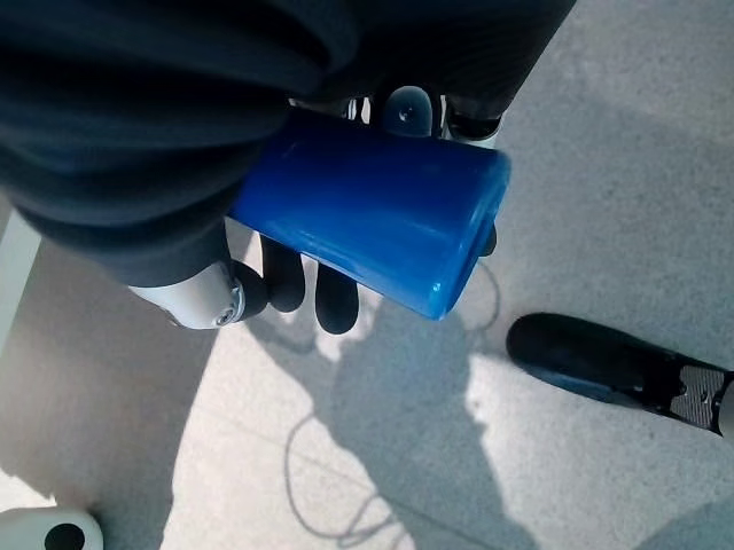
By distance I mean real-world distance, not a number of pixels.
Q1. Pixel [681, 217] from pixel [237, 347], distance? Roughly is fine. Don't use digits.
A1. Fifty-one centimetres

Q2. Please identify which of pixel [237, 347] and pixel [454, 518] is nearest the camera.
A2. Pixel [454, 518]

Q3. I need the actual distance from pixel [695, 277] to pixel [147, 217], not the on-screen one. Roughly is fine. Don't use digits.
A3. Forty-nine centimetres

